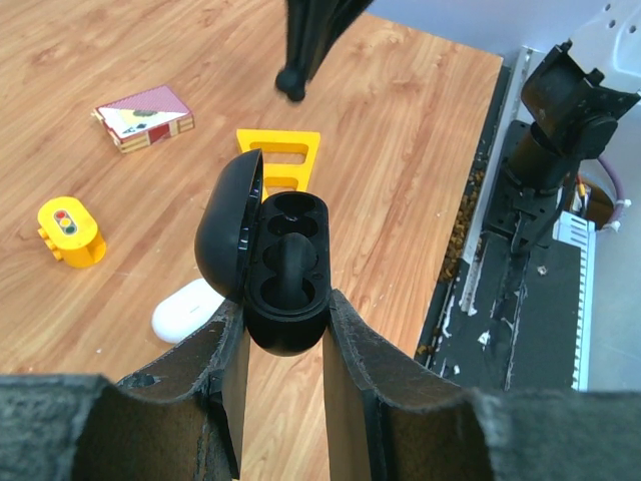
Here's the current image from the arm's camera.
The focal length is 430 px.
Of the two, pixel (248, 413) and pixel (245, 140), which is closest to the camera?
Pixel (248, 413)
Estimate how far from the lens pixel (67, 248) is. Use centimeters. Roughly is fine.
35 cm
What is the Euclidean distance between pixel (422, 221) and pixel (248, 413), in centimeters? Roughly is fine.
26 cm
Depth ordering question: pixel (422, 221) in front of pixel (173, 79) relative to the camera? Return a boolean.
True
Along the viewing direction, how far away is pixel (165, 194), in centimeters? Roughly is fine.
44 cm
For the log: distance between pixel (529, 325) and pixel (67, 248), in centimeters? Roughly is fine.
42 cm
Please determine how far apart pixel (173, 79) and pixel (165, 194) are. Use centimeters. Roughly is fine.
20 cm
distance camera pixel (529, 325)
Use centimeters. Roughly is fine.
41 cm
